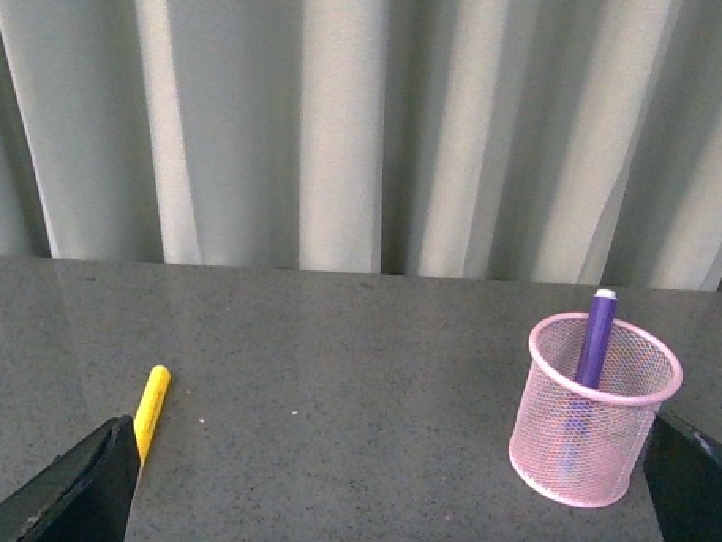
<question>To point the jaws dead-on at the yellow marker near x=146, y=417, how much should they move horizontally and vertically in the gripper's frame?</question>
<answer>The gripper should go 13.7 centimetres to the left and 22.2 centimetres down.</answer>
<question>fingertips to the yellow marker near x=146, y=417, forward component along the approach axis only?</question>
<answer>27.2 centimetres ahead.</answer>
